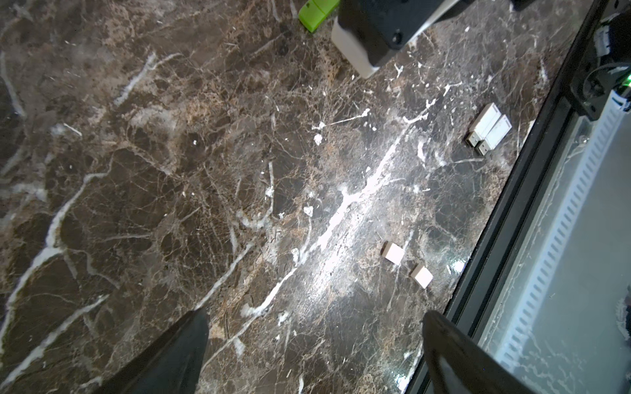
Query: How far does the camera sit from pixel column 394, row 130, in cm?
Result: 22.9
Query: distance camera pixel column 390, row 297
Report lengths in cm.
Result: 22.9
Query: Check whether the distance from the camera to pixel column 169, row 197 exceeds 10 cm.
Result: Yes.
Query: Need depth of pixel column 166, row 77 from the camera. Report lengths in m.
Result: 0.174
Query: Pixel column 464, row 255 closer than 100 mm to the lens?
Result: No.
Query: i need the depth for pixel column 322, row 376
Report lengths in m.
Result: 0.210
